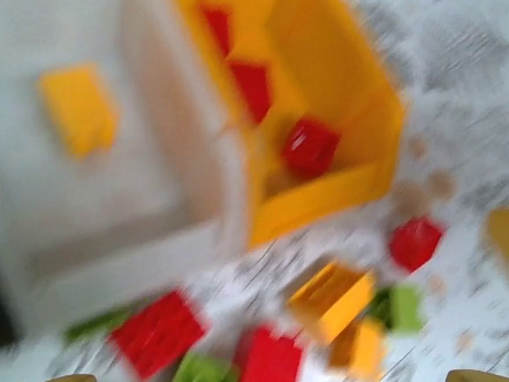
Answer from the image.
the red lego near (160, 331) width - 4.2 cm
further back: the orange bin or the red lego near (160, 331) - the orange bin
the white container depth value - 25.8 cm
